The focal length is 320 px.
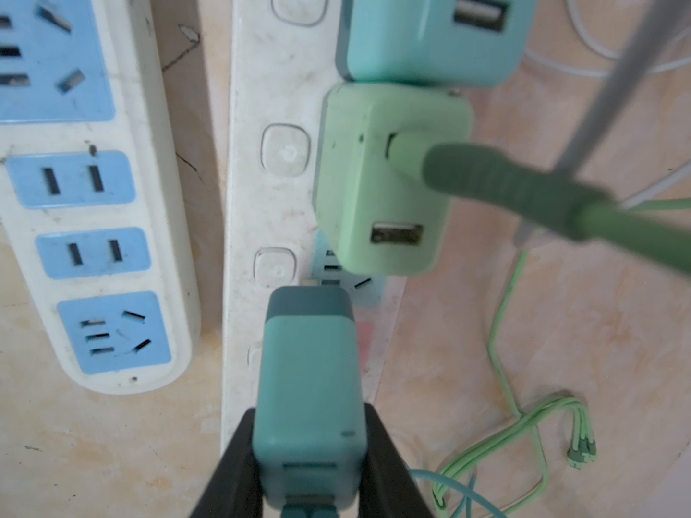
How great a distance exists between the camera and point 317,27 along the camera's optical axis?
9.1cm

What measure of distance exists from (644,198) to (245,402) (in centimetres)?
24.9

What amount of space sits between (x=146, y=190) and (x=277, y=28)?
0.062 metres

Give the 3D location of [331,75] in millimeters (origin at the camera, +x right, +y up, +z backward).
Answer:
(-5, 54, -98)

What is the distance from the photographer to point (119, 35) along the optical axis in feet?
0.258

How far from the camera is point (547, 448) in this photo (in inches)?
12.58

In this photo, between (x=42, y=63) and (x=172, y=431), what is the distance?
18.2cm

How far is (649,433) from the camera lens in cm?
36.2

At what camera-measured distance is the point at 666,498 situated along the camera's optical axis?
0.476 meters

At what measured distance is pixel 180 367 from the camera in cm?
13.3

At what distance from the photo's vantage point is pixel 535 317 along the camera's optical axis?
9.12 inches

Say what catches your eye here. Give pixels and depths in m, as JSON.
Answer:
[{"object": "mint-green adapter", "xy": [380, 178], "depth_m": 0.069}, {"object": "teal plug", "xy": [308, 363], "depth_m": 0.084}]

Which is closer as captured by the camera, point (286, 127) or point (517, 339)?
point (286, 127)

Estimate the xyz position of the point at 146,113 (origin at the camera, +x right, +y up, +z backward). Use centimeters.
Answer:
(-6.0, 4.2, -8.9)

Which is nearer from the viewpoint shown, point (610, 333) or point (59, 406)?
point (59, 406)

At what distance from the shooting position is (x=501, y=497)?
0.339m

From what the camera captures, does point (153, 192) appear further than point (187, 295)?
No

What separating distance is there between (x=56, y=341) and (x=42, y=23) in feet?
0.325
